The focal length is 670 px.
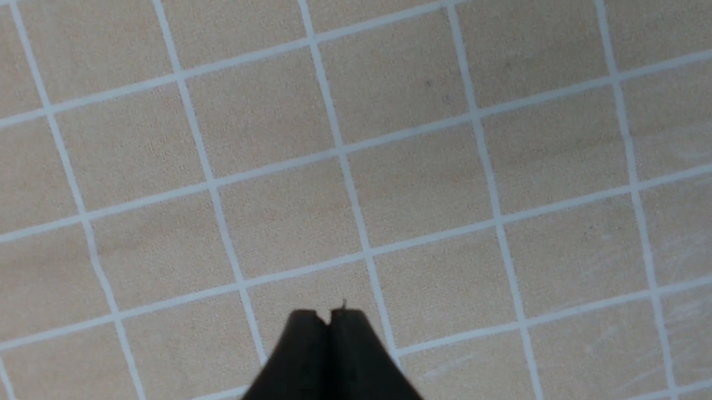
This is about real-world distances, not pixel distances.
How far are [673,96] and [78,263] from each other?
215 mm

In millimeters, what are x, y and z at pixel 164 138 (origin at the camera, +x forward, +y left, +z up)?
(229, 67, 22)

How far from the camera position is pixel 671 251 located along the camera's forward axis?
245mm

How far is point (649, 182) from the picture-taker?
0.240 metres

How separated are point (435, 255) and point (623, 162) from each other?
0.236ft

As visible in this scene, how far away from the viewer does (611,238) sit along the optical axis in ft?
0.798

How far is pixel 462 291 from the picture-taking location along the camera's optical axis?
0.802 feet

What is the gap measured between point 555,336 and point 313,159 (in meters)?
0.109

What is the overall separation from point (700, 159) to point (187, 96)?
17.8 cm

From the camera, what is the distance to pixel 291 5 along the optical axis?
0.223 metres

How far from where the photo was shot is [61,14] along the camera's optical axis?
220 mm

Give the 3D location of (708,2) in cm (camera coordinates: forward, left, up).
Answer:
(23.0, -11.7, 6.6)

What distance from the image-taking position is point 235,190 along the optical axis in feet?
0.766

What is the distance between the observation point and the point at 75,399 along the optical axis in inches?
9.65

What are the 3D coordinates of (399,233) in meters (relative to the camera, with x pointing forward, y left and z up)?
(0.239, -0.015, -0.012)

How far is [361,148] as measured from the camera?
23.3cm

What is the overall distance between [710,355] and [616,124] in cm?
9.3

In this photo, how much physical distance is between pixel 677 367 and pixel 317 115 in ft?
0.525
